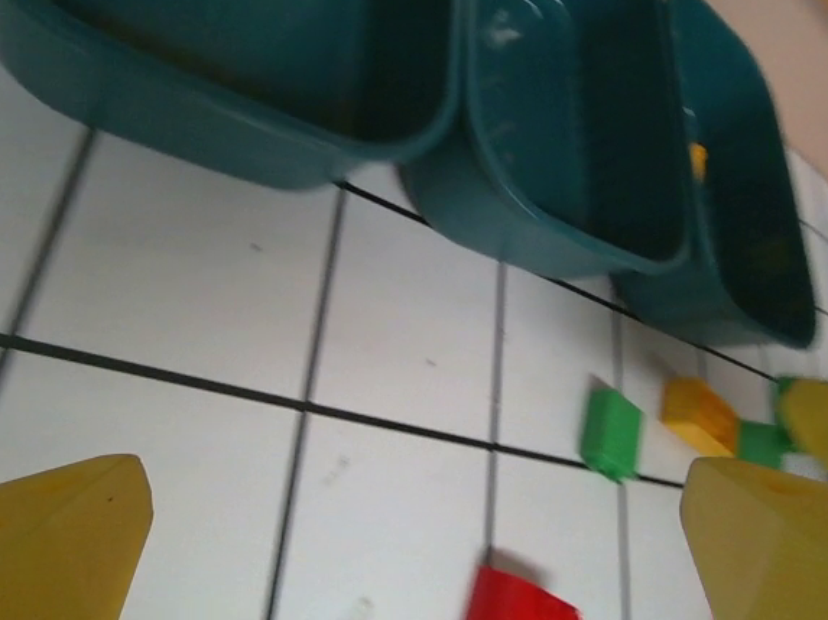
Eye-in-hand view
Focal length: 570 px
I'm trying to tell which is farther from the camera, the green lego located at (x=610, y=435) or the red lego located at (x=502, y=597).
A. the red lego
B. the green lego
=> B.
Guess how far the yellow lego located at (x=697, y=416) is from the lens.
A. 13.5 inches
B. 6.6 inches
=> A.
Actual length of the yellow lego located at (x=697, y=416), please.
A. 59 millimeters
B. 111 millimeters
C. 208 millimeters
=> A.
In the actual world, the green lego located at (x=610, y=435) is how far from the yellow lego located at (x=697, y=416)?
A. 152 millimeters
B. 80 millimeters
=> B.
